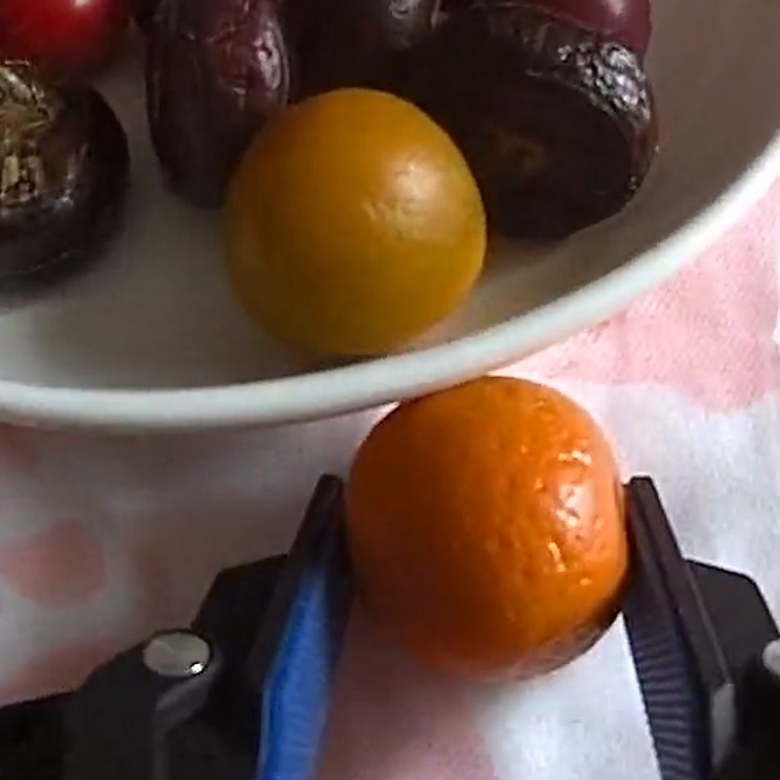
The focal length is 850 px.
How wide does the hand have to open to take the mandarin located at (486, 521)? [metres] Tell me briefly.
Roughly 0.03 m.
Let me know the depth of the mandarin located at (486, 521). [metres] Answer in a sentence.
The depth is 0.09 m.
